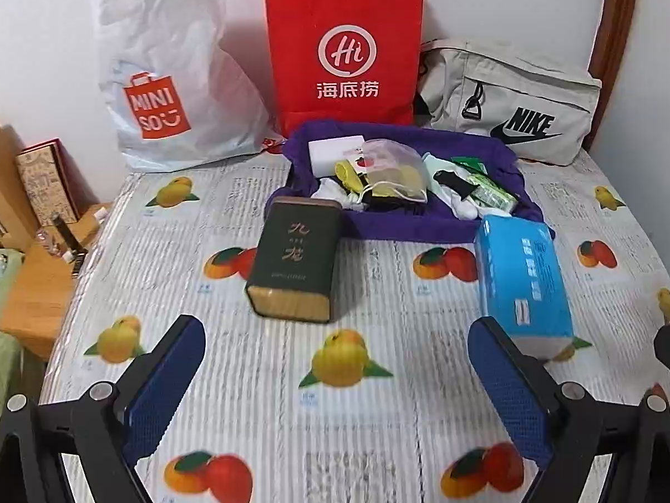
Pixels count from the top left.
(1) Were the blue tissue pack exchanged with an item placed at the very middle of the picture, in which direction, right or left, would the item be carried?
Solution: right
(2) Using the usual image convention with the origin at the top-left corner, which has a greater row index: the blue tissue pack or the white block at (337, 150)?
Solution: the blue tissue pack
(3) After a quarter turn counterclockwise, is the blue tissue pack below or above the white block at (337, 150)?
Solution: above
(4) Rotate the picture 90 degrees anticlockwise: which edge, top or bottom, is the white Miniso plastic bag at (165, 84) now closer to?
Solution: bottom
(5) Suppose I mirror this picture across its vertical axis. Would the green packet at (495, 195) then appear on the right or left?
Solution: left
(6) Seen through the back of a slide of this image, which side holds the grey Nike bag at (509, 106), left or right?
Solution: left
